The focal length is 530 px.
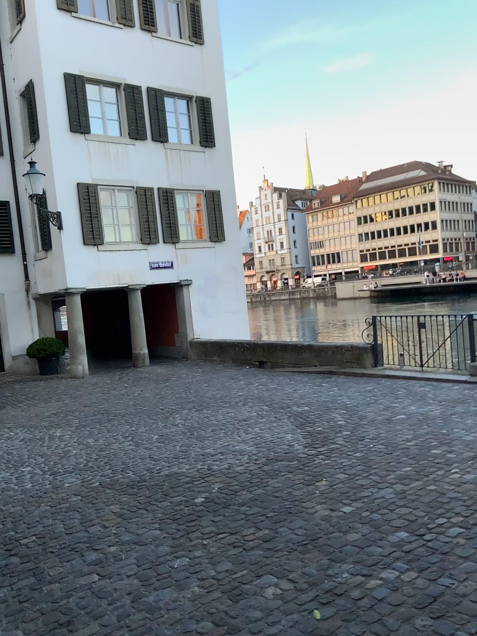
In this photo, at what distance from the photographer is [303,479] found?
4.31 metres

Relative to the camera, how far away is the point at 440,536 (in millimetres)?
3111

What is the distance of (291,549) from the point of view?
3135 mm

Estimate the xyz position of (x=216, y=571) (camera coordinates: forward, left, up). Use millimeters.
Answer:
(2955, 119, -1458)

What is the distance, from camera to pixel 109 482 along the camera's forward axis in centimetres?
468

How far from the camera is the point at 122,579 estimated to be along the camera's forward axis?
117 inches

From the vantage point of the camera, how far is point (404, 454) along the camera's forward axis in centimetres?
468

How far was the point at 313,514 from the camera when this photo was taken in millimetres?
3613

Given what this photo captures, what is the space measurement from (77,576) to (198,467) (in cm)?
188

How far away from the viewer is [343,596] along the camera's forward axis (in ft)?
8.54

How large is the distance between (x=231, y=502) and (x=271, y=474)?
2.04 feet

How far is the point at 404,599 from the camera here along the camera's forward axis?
8.32 feet

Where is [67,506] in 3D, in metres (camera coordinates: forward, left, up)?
(4.18, 1.35, -1.55)

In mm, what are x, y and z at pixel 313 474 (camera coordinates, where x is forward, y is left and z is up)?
(4410, -632, -1366)
